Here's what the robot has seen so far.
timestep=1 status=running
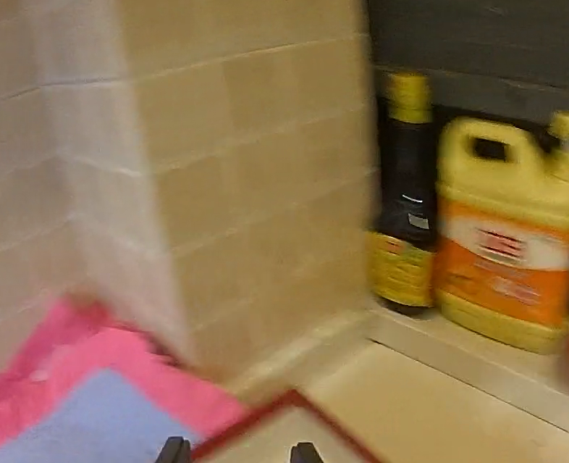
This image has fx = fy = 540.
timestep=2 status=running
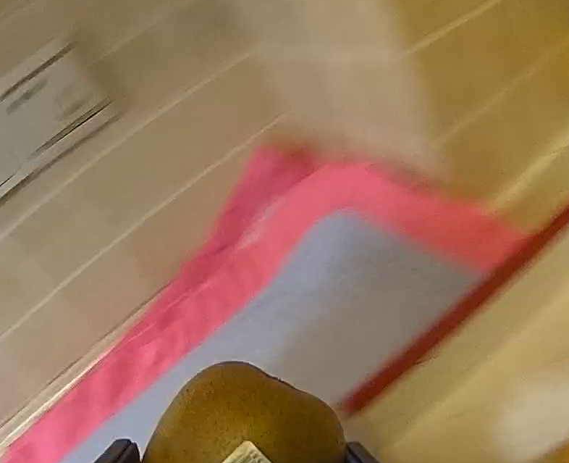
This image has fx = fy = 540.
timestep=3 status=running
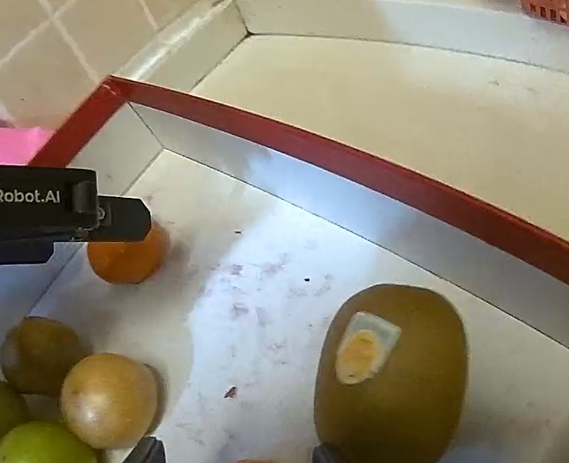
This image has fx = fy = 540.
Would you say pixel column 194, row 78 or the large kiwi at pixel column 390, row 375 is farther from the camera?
pixel column 194, row 78
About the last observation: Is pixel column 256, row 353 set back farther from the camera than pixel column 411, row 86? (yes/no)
no
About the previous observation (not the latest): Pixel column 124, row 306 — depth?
about 19.4 in
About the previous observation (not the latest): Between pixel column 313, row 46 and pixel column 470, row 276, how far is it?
about 8.5 in
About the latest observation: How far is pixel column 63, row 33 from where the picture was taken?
about 14.5 in
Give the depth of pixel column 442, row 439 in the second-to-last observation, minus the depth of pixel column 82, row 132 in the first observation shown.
-6.3 in
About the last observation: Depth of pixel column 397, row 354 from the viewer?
about 6.2 in
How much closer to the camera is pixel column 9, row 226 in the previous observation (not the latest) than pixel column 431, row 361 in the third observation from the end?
6.9 in
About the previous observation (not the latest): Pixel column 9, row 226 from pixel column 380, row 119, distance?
about 12.3 in
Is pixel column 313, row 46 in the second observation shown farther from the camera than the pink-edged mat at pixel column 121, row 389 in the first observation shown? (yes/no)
no
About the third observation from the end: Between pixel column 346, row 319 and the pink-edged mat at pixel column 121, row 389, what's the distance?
about 10.6 in
